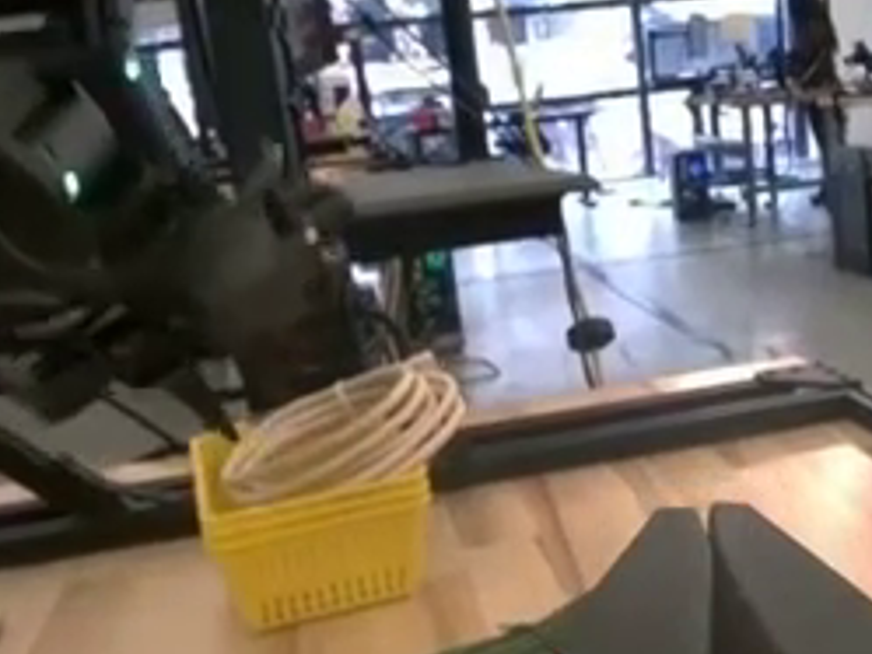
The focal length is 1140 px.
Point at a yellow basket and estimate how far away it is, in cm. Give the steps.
Location: (316, 557)
Opposite edges: (201, 535), (425, 535)
Apparent span = 425 − 201 = 224 px
Physical span ≈ 11.1 cm
Distance from the camera = focal length × physical span / apparent span = 1140 × 11.1 / 224 = 56.5 cm
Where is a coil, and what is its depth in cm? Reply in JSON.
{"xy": [341, 424], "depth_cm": 59.0}
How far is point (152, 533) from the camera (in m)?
0.73
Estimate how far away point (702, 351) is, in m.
4.28
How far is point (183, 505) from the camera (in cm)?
73.3
